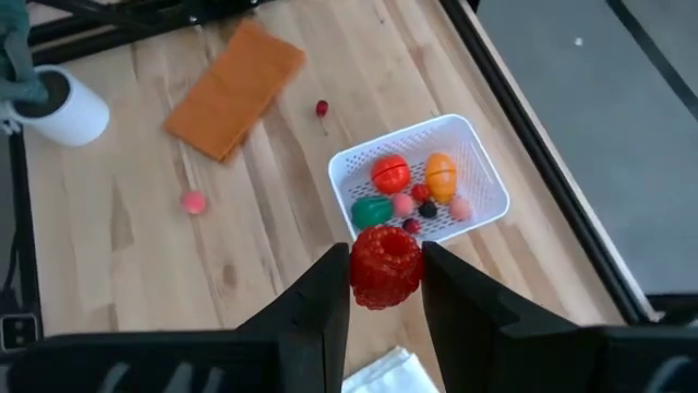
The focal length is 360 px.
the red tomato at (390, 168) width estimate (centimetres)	5.2
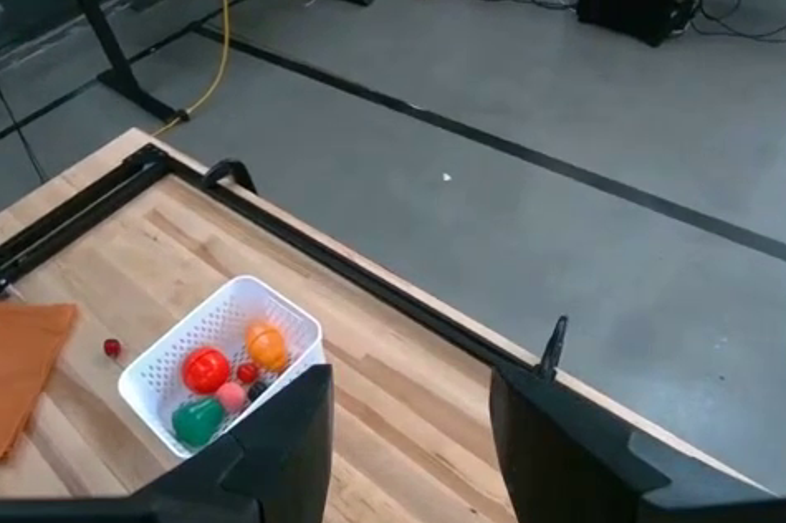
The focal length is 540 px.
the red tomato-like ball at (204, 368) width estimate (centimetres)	5.1
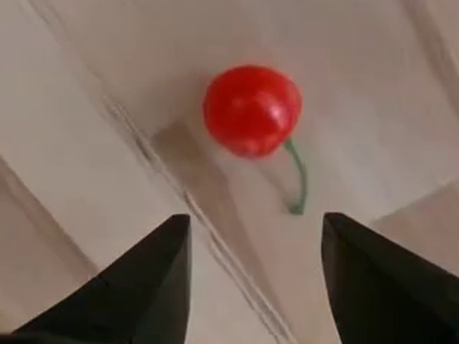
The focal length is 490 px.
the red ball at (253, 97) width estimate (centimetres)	2.5
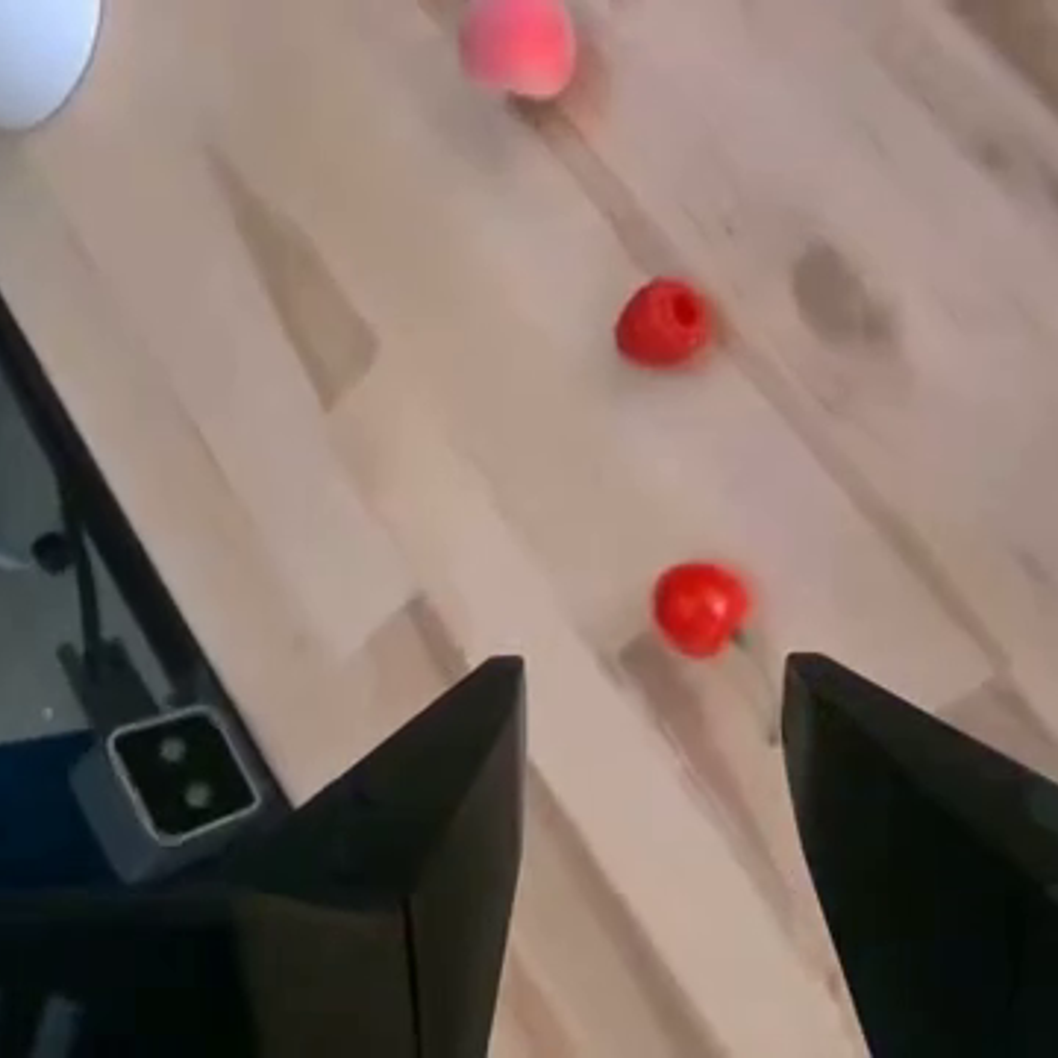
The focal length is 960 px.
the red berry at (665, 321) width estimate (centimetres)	2.5
